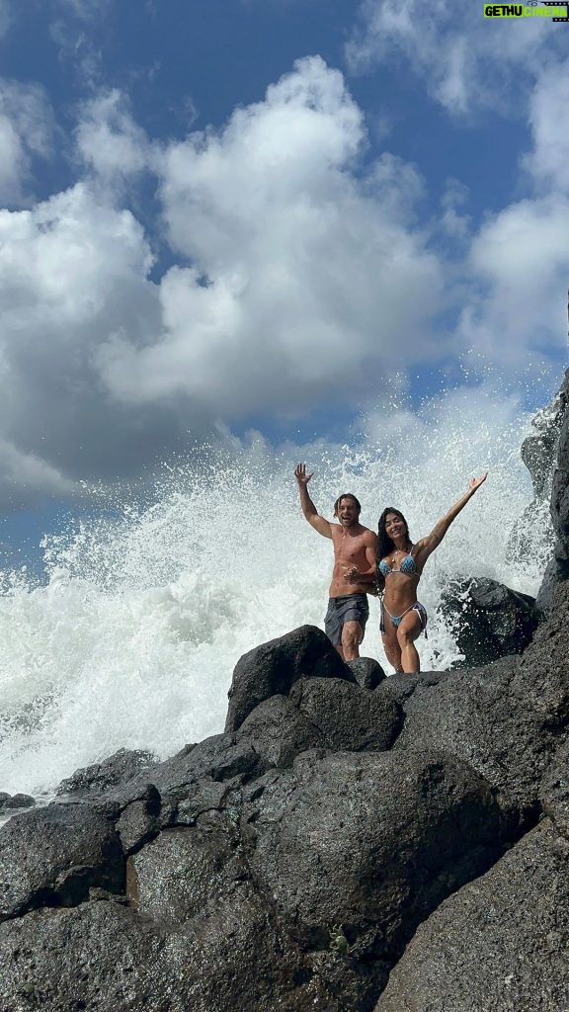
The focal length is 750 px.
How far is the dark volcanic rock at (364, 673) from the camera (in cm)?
591.0
